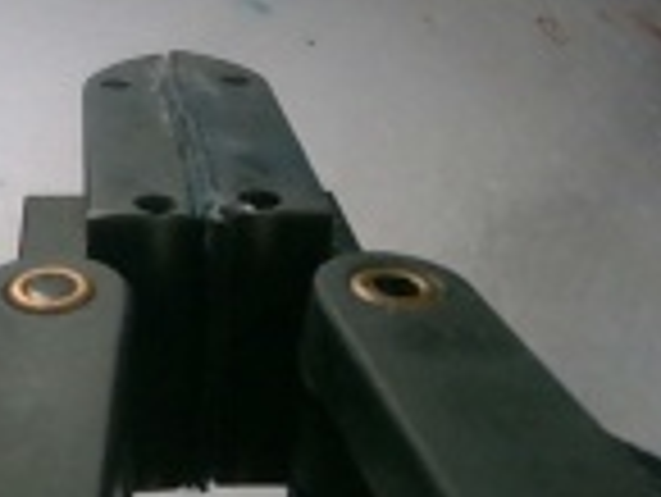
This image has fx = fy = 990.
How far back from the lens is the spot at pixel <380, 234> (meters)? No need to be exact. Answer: 0.26m
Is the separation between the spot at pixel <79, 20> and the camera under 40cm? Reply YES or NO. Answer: YES
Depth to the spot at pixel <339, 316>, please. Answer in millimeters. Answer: 77mm
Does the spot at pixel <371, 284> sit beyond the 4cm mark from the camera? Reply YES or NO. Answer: YES
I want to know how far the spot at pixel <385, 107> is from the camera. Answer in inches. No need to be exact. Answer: 12in
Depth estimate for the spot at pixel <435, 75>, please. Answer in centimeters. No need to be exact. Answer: 31cm
